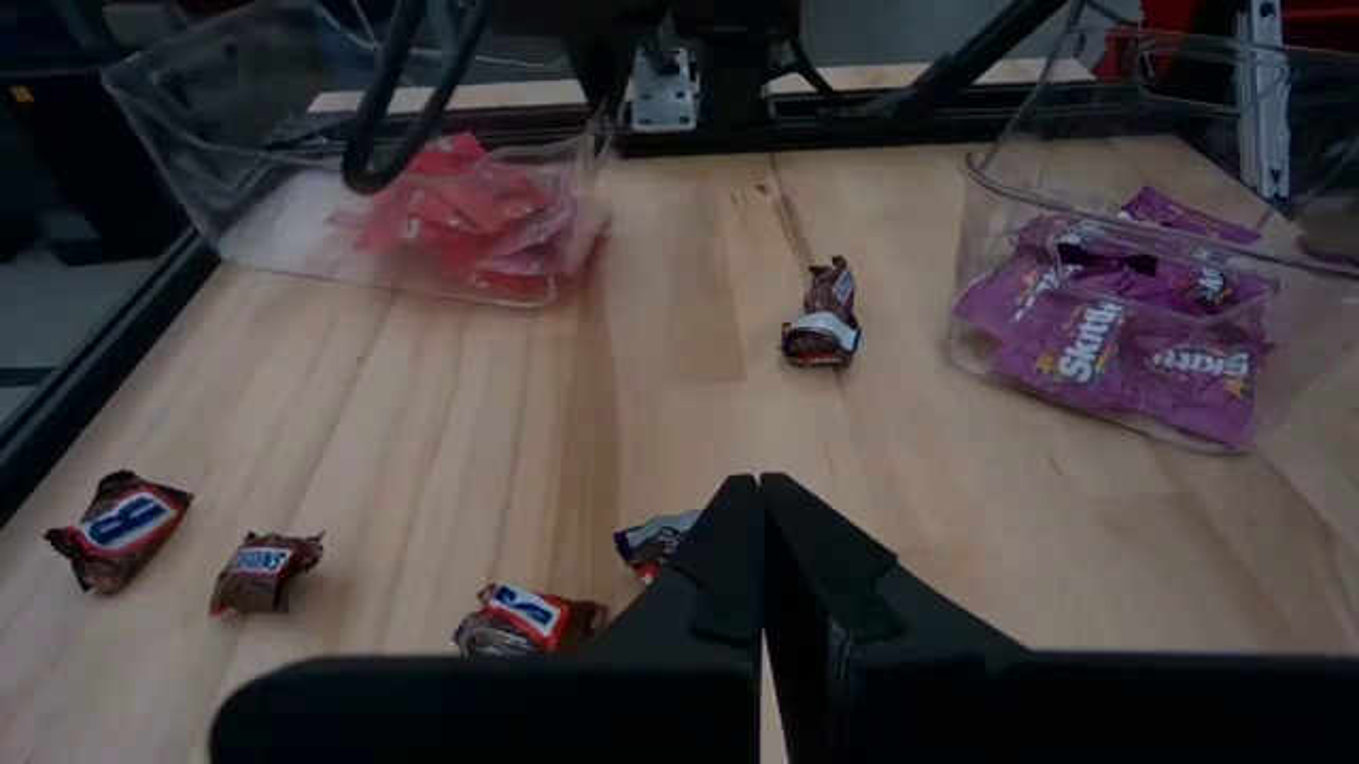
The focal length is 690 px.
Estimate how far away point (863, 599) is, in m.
0.07
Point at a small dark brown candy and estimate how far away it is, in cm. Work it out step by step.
Position in the image: (270, 559)
Opposite edges: (266, 535), (266, 610)
Size in pixels = 610 − 535 = 75 px
Real size ≈ 2.8 cm
Distance from the camera = focal length × real size / size in pixels = 690 × 2.8 / 75 = 25.8 cm
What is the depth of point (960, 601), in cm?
26.4
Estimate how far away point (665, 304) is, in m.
0.41
